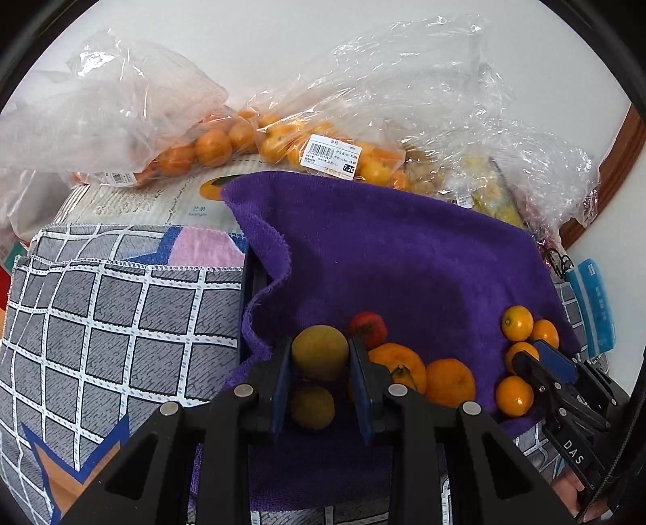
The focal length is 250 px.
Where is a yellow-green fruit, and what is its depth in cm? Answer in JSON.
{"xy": [320, 352], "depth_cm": 10.5}
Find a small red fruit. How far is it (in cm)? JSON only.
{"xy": [368, 328], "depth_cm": 13.8}
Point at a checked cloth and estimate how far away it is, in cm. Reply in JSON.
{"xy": [113, 315], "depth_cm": 12.6}
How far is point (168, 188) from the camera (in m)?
0.197
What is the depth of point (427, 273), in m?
0.198
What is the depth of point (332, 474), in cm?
10.4
